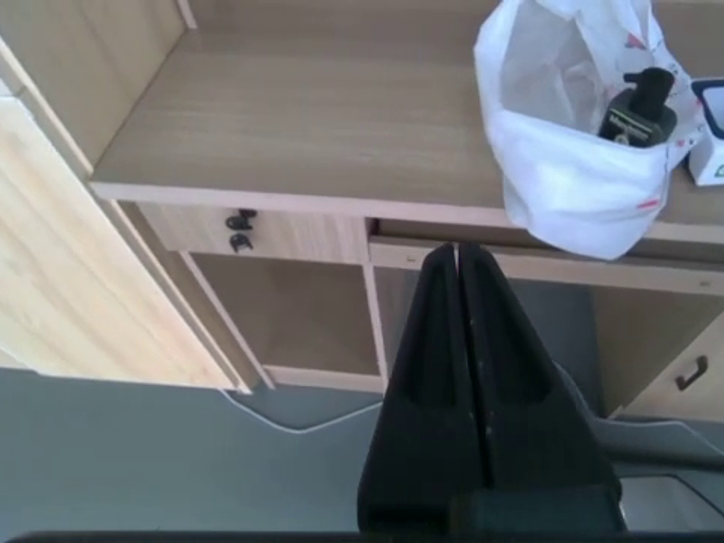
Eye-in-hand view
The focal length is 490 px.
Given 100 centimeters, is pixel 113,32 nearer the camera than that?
Yes.

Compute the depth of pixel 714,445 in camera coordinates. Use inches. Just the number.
40.2

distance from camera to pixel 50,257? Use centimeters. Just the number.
76.2

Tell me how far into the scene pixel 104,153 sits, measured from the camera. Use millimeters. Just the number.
629

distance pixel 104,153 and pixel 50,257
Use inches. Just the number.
9.0

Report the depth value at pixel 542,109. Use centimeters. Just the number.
60.4

